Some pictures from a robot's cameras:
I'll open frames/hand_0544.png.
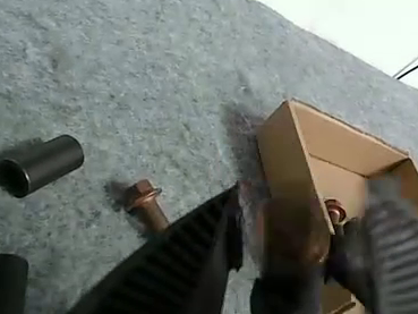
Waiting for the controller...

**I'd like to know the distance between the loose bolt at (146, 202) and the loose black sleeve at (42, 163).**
53 millimetres

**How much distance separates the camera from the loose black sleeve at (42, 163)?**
221 millimetres

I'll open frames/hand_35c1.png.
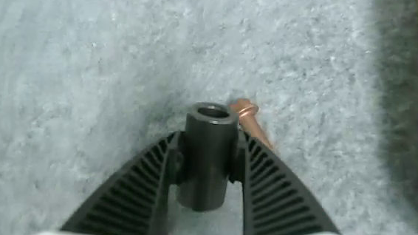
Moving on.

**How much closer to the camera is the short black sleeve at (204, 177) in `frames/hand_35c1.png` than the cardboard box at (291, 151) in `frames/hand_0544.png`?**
226 millimetres

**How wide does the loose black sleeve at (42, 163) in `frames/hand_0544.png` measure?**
18 millimetres

